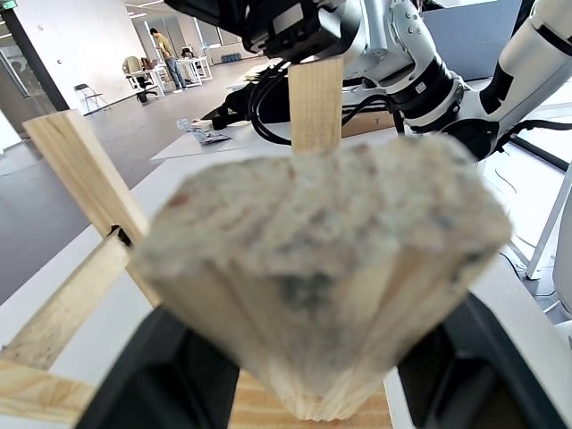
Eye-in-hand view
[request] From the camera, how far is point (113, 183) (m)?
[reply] 0.14
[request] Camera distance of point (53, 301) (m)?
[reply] 0.12
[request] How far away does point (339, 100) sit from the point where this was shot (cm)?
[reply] 12
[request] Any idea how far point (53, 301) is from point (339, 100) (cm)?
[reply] 16
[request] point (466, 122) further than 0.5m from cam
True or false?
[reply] False
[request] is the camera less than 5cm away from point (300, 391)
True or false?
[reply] False
